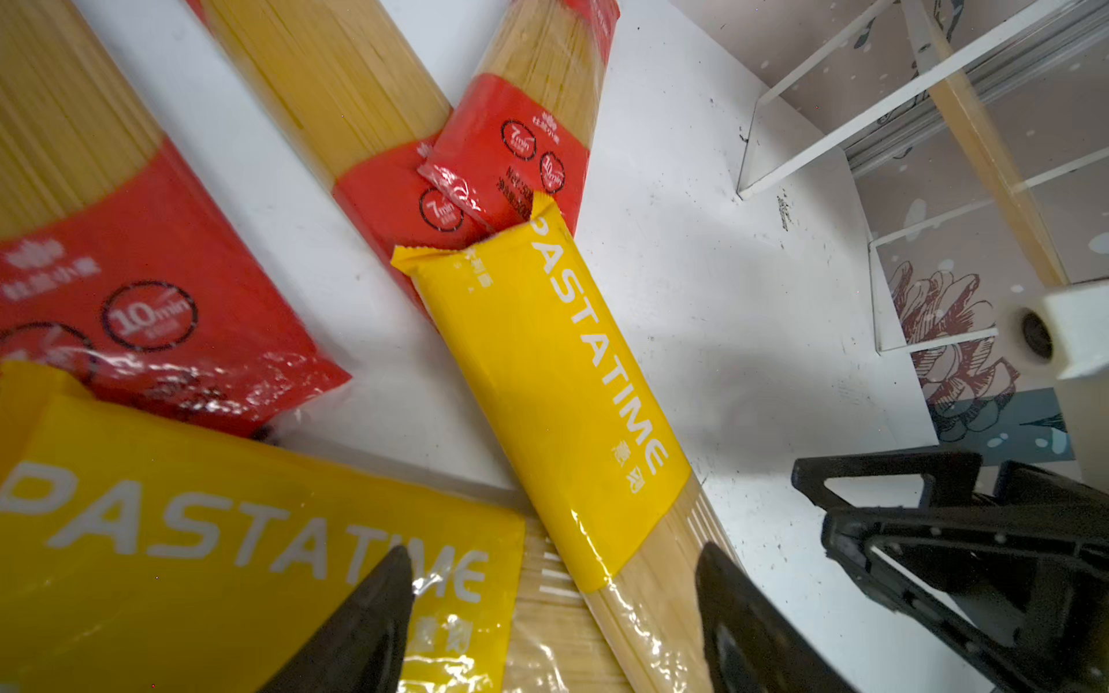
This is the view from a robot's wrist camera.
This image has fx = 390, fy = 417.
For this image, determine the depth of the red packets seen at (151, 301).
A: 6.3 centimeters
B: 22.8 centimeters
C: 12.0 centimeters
C
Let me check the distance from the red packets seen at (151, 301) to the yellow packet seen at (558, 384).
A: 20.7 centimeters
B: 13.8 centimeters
B
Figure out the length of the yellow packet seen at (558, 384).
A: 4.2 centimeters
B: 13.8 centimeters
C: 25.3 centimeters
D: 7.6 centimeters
B
